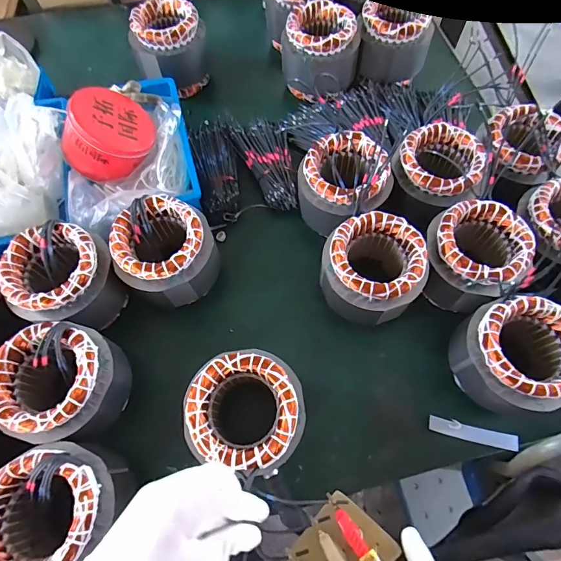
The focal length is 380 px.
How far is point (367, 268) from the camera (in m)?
0.515
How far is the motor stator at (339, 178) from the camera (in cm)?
63.3
